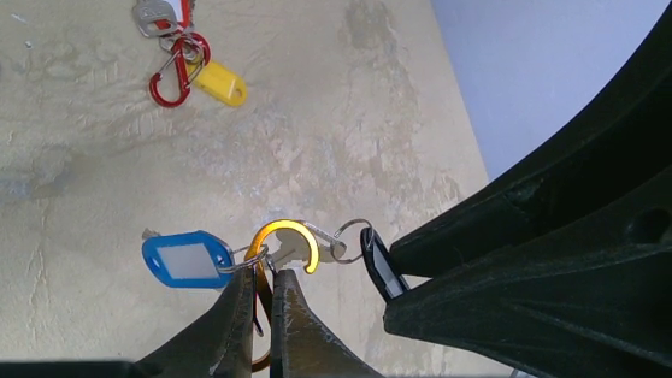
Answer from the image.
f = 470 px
<question>In a camera coordinate system whose z axis points into the scene, would the blue-tagged key at (x=186, y=260) sit at a lower z than the red clip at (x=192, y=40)?</question>
<answer>yes</answer>
<question>With 12 o'clock as straight ahead, which is closer to the direction of the red clip for a viewer at the camera looking where it looks: 3 o'clock or 9 o'clock?</question>
<answer>9 o'clock</answer>
<question>If the picture were flipped upside down, would the red clip be above the blue-tagged key at (x=186, y=260)?</question>
<answer>no</answer>
<question>If the image is revealed gradually from the bottom up, which of the red clip or the blue-tagged key at (x=186, y=260) appears last?</question>
<answer>the red clip</answer>
<question>In a right-to-left scan of the image, is the blue-tagged key at (x=186, y=260) met after or before the midpoint?</question>
<answer>after</answer>
